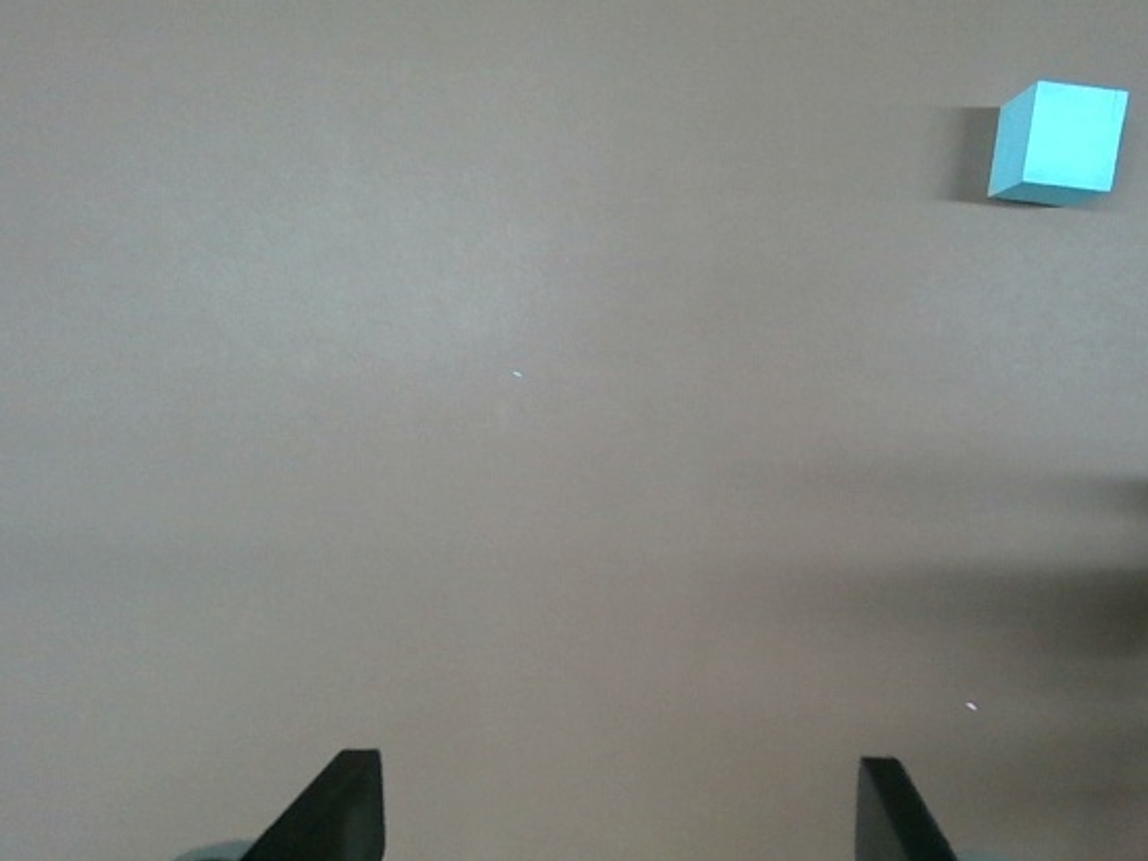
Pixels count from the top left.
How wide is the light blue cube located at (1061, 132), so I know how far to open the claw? 0.080 m
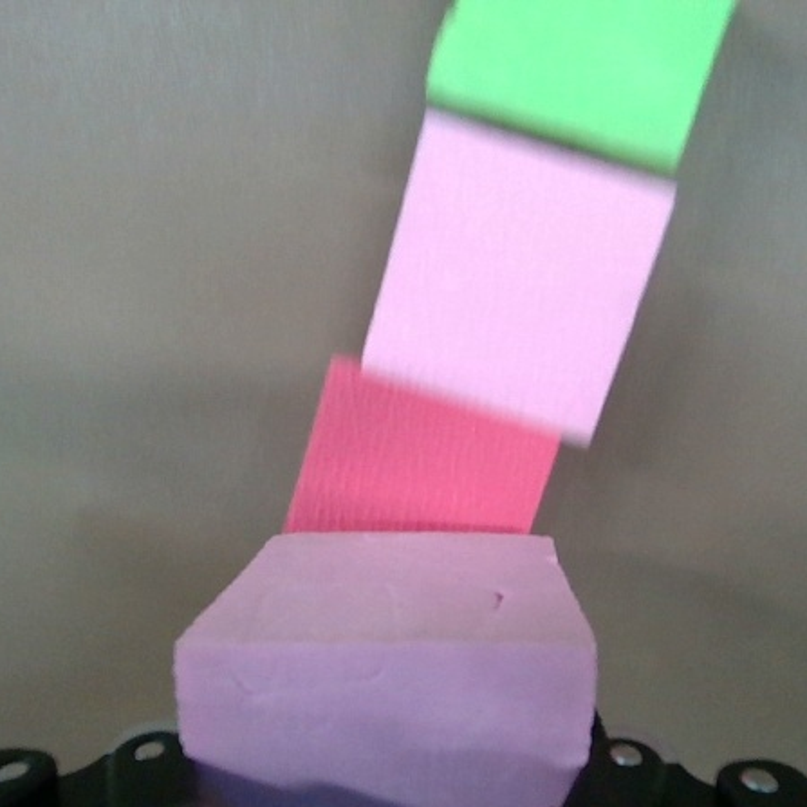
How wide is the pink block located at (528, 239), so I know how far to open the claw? 0.058 m
